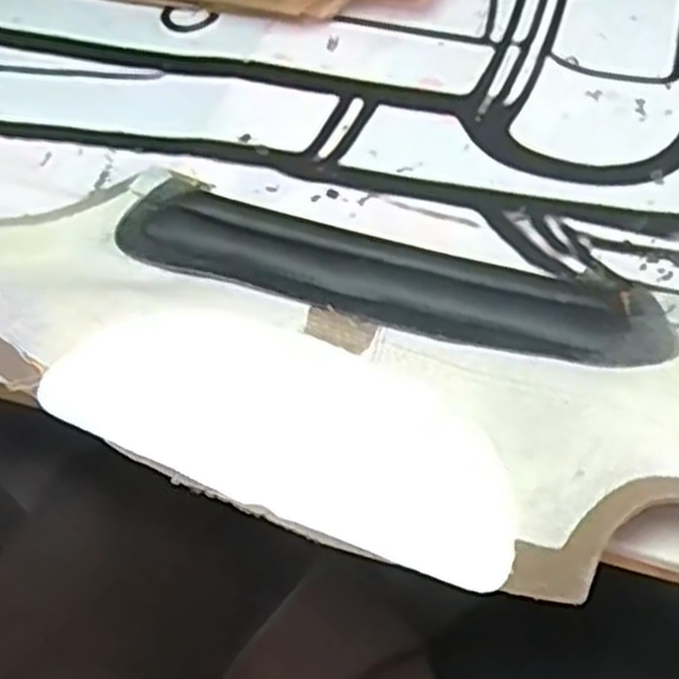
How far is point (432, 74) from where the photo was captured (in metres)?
0.43

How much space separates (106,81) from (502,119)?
202mm

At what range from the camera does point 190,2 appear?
1.543ft

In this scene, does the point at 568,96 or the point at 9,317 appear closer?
the point at 9,317

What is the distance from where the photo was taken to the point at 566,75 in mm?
424

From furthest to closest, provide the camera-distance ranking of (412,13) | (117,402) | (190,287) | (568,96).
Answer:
1. (412,13)
2. (568,96)
3. (190,287)
4. (117,402)

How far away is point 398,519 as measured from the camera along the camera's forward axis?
0.29 metres

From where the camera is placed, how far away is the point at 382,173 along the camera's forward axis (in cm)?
39.5

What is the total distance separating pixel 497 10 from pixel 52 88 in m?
0.23

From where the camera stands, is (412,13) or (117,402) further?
(412,13)

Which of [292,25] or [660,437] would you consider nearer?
[660,437]

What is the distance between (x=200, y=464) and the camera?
0.30 meters

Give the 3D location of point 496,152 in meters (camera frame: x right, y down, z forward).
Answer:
(0.073, -0.086, 0.398)

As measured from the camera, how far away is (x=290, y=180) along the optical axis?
39.6 cm

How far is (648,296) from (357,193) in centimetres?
13.6

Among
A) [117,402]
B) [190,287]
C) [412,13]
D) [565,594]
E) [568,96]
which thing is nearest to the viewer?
[565,594]

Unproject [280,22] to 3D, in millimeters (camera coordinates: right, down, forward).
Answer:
(-31, -166, 460)

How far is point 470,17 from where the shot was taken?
0.45 m

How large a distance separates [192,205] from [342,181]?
0.07 meters

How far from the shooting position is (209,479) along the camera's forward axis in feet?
0.98

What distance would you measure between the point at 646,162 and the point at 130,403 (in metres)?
0.25

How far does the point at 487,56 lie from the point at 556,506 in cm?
25.8

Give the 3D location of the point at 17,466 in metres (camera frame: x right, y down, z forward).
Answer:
(-0.220, 0.088, 0.588)
